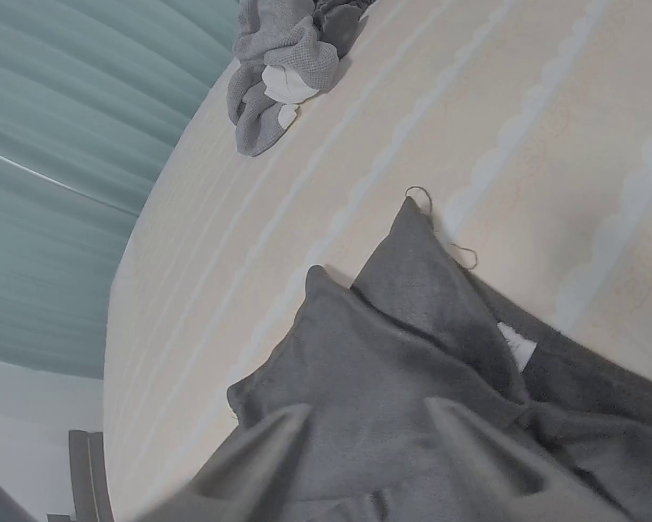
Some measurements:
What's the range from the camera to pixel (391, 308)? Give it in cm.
14.1 cm.
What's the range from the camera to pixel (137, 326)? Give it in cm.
56.4 cm.
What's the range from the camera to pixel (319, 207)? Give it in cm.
22.5 cm.
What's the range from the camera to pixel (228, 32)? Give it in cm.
109.4 cm.
